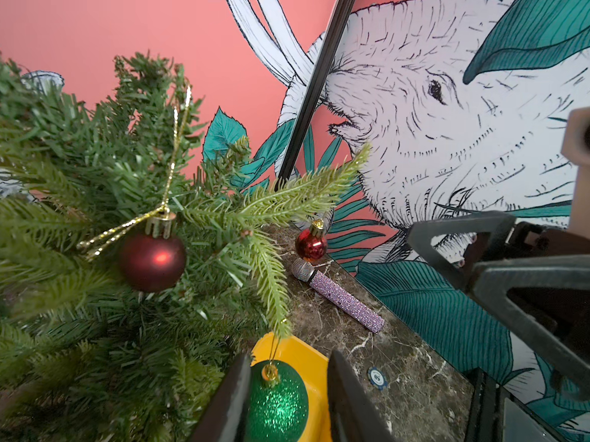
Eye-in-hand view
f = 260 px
[INFO] fingers to the glittery green ball seen at (x=276, y=409) forward along the gripper's axis: 3.8 centimetres
[INFO] gripper-frame up/down to the glittery green ball seen at (x=276, y=409): Down by 9.8 centimetres
